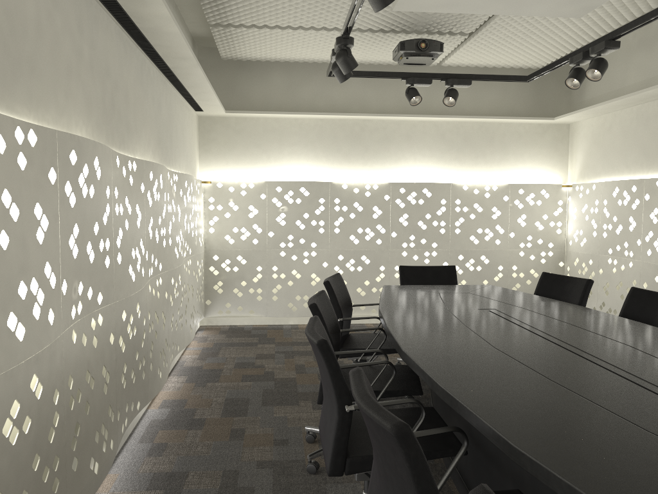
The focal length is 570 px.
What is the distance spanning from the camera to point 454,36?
174 inches

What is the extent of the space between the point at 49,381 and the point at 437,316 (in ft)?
5.54

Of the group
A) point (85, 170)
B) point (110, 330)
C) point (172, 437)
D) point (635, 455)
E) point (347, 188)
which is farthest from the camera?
point (347, 188)

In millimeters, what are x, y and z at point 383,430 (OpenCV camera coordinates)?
(111, 371, 1153)

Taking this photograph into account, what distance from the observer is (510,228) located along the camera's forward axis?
18.5 feet

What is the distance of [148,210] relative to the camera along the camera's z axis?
306 cm

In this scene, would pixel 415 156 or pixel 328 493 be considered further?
pixel 415 156

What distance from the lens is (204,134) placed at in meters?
5.46

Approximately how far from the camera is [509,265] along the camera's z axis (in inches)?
223

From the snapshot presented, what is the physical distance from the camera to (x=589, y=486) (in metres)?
1.07

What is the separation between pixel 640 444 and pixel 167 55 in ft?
9.73

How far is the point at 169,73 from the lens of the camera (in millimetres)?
3673

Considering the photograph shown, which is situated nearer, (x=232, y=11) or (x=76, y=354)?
(x=76, y=354)

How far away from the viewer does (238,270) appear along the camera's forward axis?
5432 millimetres

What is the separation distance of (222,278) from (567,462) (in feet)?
14.8

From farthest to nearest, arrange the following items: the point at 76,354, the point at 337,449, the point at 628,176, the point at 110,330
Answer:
the point at 628,176 → the point at 110,330 → the point at 76,354 → the point at 337,449

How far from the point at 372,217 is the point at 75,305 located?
3.78 m

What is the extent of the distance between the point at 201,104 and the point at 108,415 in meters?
3.11

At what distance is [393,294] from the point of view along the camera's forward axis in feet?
11.0

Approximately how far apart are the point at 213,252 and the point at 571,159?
3.67 m

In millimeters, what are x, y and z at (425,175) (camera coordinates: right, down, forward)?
(958, -714, 5681)

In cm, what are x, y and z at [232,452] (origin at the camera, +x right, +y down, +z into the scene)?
(-46, 98, 272)

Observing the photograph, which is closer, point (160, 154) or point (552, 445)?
point (552, 445)
